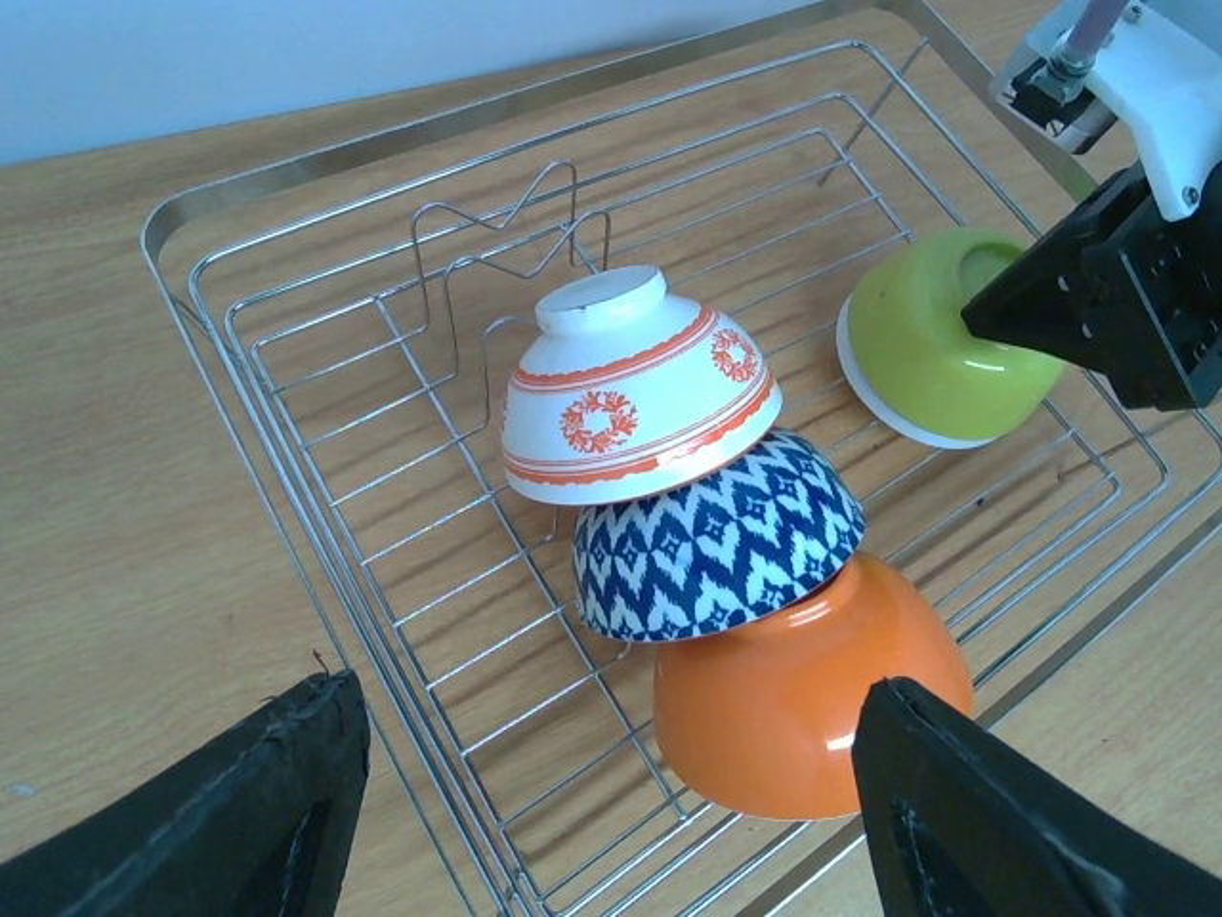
To put the white bowl seen at column 642, row 390 where the yellow-green bowl seen at column 951, row 390 is, should it go right or left in the photo? Right.
On the screen, which way vertically is the yellow-green bowl seen at column 951, row 390 from the orange bowl seen at column 757, row 702? Up or down? Up.
The yellow-green bowl seen at column 951, row 390 is the destination. Which way should the blue-and-white bowl seen at column 711, row 554 be pushed: left or right? Right.
With the yellow-green bowl seen at column 951, row 390 as the goal, is the required motion of the orange bowl seen at column 757, row 702 to the left or to the right in the image? Right.
